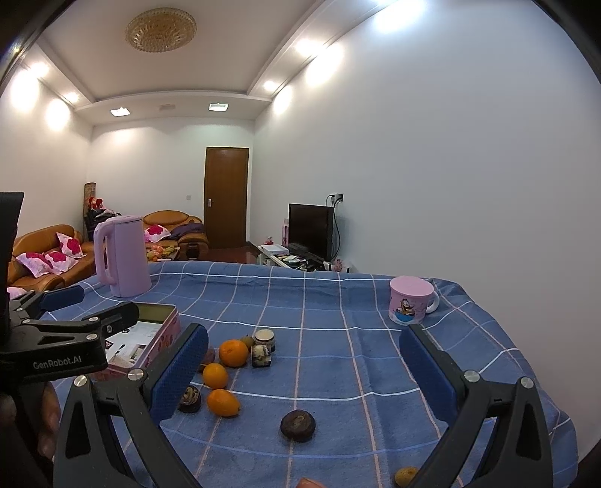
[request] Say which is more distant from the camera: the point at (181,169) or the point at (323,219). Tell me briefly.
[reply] It would be the point at (181,169).
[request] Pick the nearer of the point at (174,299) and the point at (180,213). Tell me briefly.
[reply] That would be the point at (174,299).
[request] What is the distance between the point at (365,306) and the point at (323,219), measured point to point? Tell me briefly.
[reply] Best guess: 4.6 ft.
